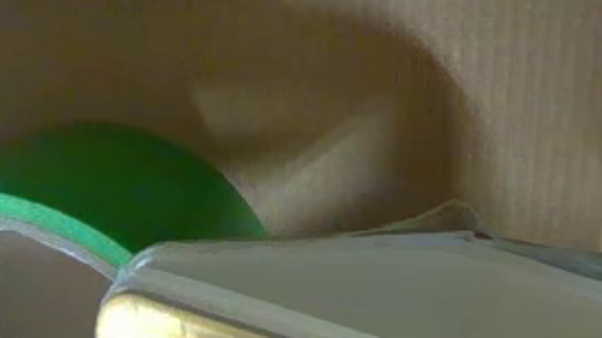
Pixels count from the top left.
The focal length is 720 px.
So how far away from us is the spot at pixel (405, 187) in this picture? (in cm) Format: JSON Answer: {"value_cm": 17.1}
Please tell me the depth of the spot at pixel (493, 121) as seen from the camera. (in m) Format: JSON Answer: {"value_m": 0.162}
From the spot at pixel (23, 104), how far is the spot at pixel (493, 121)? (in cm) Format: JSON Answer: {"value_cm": 11.2}
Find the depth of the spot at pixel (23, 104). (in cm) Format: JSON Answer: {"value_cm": 18.3}
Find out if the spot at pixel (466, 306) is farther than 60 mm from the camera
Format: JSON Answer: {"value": true}
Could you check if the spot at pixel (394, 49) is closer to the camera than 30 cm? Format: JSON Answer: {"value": true}
